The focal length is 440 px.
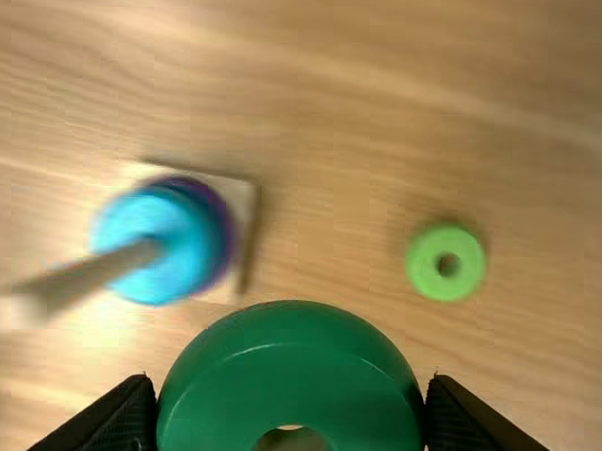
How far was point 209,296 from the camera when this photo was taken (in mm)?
290

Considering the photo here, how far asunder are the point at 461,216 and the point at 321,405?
0.251 metres

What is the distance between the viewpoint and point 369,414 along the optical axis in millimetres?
84

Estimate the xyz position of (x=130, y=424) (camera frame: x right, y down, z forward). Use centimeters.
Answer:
(-3.3, 3.8, 8.1)

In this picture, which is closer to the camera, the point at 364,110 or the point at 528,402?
the point at 364,110

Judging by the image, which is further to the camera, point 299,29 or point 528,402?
point 528,402

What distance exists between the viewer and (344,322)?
8.9cm

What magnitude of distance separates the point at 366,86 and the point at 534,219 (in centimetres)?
15.0

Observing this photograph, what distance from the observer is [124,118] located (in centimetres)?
29.3

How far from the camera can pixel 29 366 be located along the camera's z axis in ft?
1.024

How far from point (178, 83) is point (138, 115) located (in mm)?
35

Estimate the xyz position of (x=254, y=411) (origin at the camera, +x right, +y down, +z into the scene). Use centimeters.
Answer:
(-0.9, 3.6, 8.2)

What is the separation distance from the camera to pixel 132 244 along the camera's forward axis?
200 mm

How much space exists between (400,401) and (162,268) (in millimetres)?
168

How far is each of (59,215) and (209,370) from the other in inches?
10.59

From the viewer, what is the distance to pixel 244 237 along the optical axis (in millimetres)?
291

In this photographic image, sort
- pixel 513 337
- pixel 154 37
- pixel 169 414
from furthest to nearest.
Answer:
pixel 513 337 → pixel 154 37 → pixel 169 414

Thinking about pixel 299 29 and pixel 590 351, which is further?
pixel 590 351

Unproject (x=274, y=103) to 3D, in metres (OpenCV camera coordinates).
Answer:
(-0.018, -0.082, 0.294)

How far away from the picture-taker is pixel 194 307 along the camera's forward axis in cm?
31.0

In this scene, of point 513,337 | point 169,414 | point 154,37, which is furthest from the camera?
point 513,337

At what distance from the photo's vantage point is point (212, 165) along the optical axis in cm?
29.8

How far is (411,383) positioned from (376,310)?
0.754 feet
